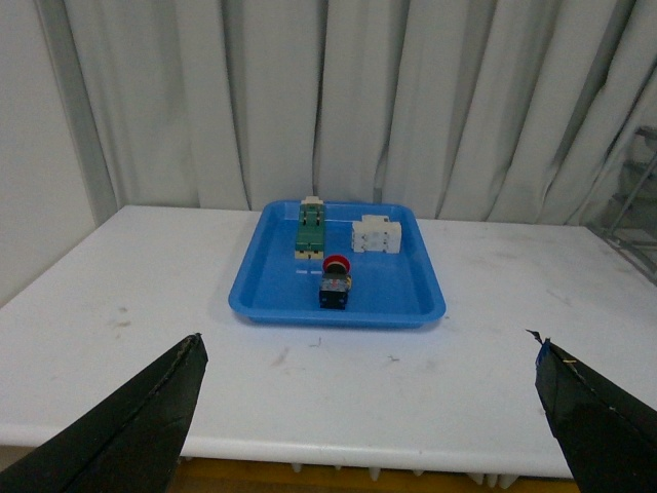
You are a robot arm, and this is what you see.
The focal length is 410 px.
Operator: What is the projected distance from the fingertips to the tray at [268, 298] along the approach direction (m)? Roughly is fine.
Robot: roughly 0.36 m
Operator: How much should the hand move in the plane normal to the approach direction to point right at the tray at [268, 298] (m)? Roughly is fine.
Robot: 0.09 m to the left, 0.25 m down
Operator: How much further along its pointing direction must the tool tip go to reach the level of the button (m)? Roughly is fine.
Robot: roughly 0.35 m
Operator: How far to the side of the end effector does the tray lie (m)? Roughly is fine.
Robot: 0.09 m to the left
